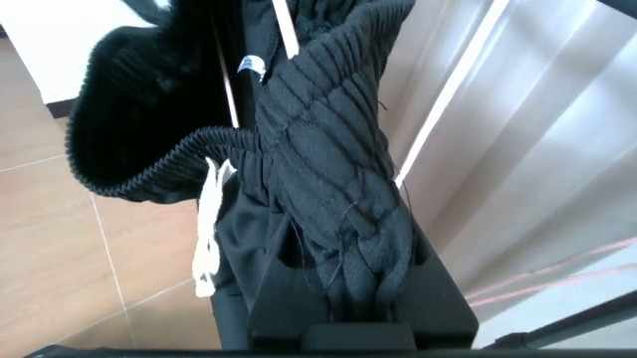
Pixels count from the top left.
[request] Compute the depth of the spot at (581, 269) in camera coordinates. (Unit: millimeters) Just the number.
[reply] 580
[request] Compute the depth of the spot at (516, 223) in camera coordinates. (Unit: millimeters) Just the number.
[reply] 683
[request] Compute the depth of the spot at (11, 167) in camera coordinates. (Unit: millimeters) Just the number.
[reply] 1292
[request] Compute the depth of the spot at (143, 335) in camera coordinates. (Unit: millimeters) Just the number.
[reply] 1072
